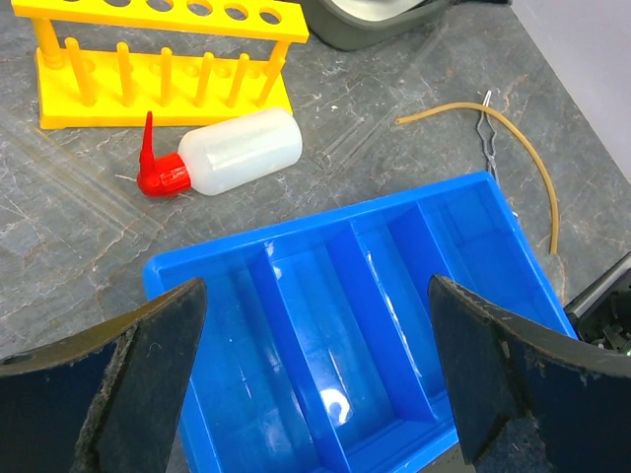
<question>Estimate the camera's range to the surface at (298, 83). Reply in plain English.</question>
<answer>The z-distance from the camera to the surface at (298, 83) is 45.9 cm.</answer>
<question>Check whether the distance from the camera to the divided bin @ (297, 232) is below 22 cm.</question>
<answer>No</answer>
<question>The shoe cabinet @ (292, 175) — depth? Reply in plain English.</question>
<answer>I can't tell, because I don't see any shoe cabinet.</answer>
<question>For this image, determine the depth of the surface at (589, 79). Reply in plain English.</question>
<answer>Along the camera's viewing axis, the surface at (589, 79) is 69.2 cm out.</answer>
